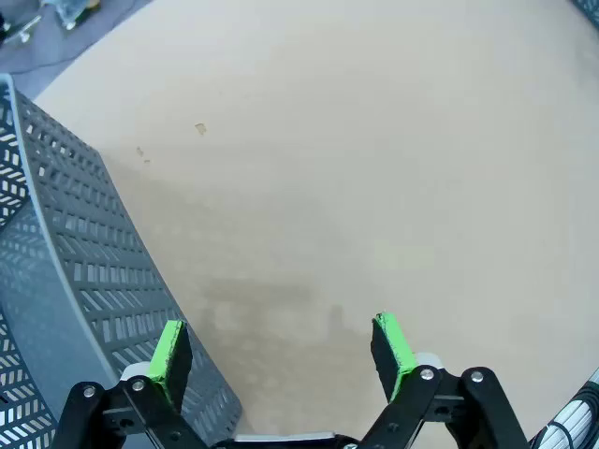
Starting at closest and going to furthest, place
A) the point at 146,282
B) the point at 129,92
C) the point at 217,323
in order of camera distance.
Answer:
the point at 146,282 < the point at 217,323 < the point at 129,92

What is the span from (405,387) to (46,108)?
1.360ft

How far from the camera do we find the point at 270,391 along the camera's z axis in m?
0.241

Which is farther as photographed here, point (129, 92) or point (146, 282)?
point (129, 92)

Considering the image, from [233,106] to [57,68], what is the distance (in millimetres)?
1762

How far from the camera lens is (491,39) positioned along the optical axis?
0.877 feet

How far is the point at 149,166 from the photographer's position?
0.270m

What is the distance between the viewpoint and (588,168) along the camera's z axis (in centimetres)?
24.5

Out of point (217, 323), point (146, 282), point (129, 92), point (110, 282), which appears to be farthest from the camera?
point (129, 92)

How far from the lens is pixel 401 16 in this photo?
27.5cm

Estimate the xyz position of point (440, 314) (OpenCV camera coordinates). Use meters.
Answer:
(0.108, 0.068, 0.240)

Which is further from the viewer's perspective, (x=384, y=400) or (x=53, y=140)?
(x=384, y=400)

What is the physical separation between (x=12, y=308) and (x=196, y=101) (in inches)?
11.30

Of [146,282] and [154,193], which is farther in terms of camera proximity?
[154,193]

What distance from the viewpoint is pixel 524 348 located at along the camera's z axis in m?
0.231

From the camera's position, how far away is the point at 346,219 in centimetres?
25.4

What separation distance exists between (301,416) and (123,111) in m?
0.310

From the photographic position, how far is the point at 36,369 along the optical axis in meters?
0.247

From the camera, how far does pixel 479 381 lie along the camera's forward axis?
0.287 feet

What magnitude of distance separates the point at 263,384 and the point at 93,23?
6.407ft

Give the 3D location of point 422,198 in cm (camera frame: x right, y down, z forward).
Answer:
(9.5, -2.1, 25.2)

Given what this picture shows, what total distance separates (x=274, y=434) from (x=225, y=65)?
0.317 meters

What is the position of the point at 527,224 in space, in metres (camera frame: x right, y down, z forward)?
(0.193, -0.001, 0.244)
